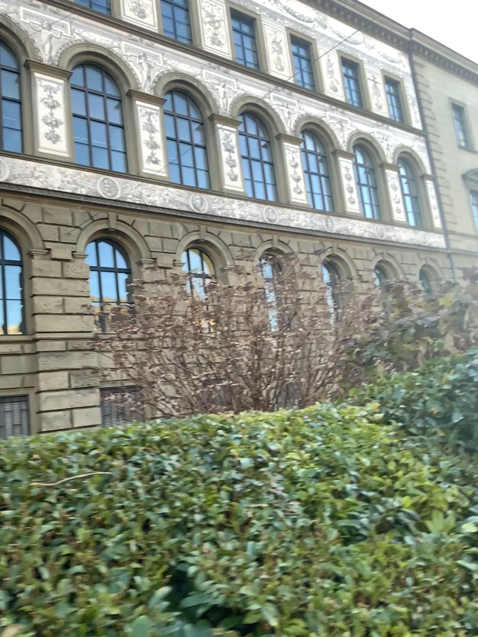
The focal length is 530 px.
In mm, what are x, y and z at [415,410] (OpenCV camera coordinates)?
(822, 458, 2436)

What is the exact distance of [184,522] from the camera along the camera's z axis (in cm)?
139

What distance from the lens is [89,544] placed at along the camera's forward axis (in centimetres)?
123

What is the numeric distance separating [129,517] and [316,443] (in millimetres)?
864

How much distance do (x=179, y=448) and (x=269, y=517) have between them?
466 millimetres

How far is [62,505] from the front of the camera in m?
1.37

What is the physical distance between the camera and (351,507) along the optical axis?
1618 millimetres

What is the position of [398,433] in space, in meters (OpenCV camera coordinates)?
(0.69, 0.52, 2.28)

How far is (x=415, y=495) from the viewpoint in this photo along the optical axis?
177 cm

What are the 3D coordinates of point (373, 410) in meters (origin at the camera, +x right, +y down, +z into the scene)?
(0.64, 0.47, 2.49)

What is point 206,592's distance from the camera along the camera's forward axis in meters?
1.16

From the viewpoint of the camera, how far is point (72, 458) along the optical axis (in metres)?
1.62

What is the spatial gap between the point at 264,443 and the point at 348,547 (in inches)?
23.4

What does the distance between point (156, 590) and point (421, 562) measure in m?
0.73

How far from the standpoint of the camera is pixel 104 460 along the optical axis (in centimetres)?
165

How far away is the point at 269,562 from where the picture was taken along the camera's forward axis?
128 cm
